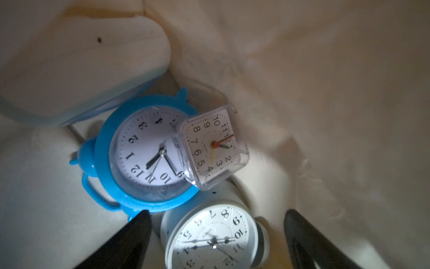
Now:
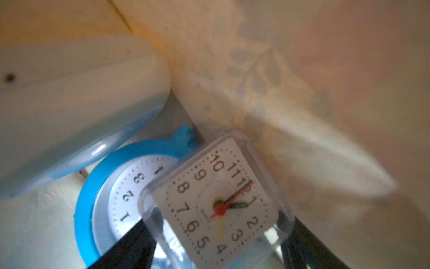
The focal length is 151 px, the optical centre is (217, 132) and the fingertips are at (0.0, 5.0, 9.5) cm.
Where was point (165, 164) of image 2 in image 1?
[164, 117]
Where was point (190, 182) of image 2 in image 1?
[201, 127]
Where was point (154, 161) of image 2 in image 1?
[155, 114]
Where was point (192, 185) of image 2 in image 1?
[201, 129]
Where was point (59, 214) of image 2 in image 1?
[51, 161]
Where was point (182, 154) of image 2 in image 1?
[186, 107]
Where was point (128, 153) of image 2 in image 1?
[139, 104]
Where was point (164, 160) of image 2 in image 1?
[163, 113]
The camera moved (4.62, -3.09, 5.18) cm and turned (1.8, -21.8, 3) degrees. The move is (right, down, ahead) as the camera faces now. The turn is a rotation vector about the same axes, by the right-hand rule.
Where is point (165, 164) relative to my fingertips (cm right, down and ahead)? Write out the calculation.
Match in image 1: (164, 117)
Lens distortion: small
With the camera's turn undone = (164, 117) rotated by (-1.8, 21.8, -3) degrees = (223, 124)
Disparity in x = 223 − 165 = 58 px
Pixels from centre = 223 − 217 = 6 px
Depth = (focal length × move right − pixels from centre × move ahead) / disparity = (151 × 4.62 − 6 × 5.18) / 58 = (697.62 − 31.08) / 58 = 666.54 / 58 = 11.5 cm
Right of the camera = (x − centre x) × depth / focal length = (165 − 217) × 11.5 / 151 = -4.0 cm
Down from the camera = (y − centre y) × depth / focal length = (164 − 132) × 11.5 / 151 = 2.4 cm
From the fingertips = (right, down, depth) − fingertips = (-4.0, 2.4, 11.5) − (0.0, 5.0, 9.5) = (-4.0, -2.6, 2.0) cm
Between the fingers? no
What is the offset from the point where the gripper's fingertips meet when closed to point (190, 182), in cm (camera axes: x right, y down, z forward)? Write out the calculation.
Match in image 1: (201, 127)
Lens distortion: small
With the camera's turn undone = (201, 127) rotated by (-1.8, 21.8, -3) degrees = (259, 131)
Disparity in x = 259 − 190 = 69 px
Pixels from centre = 259 − 217 = 42 px
Depth = (focal length × move right − pixels from centre × move ahead) / disparity = (151 × 4.62 − 42 × 5.18) / 69 = (697.62 − 217.56) / 69 = 480.06 / 69 = 7.0 cm
Right of the camera = (x − centre x) × depth / focal length = (190 − 217) × 7.0 / 151 = -1.3 cm
Down from the camera = (y − centre y) × depth / focal length = (182 − 132) × 7.0 / 151 = 2.3 cm
From the fingertips = (right, down, depth) − fingertips = (-1.3, 2.3, 7.0) − (0.0, 5.0, 9.5) = (-1.3, -2.7, -2.5) cm
Between the fingers? no
